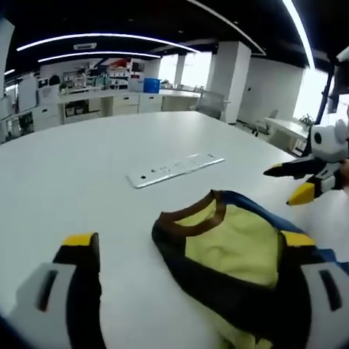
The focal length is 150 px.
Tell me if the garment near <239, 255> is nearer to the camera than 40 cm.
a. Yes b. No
a.
